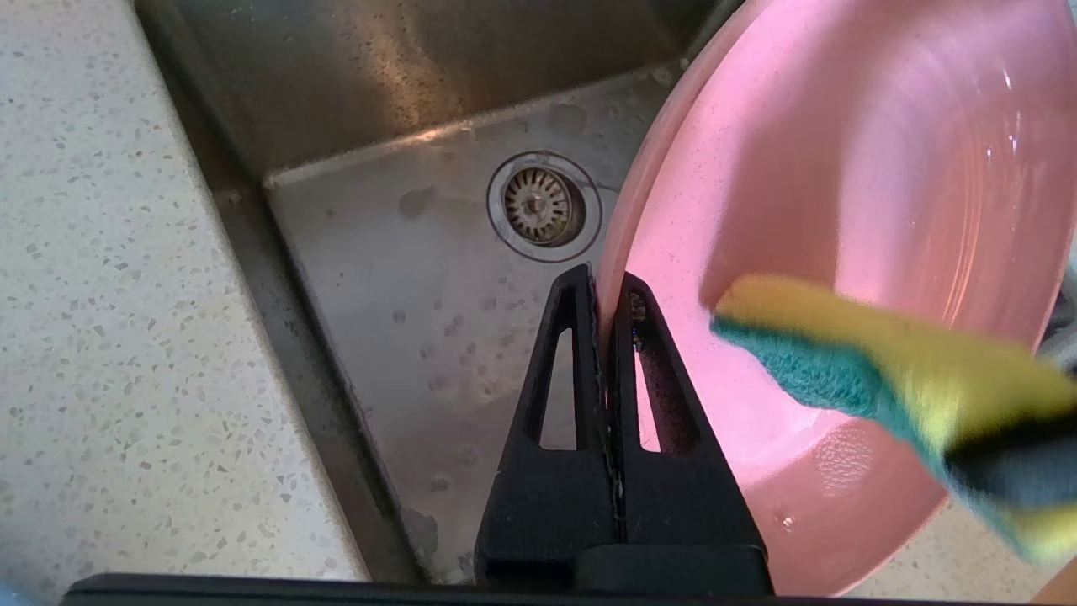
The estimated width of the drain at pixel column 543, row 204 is 4.5 inches.
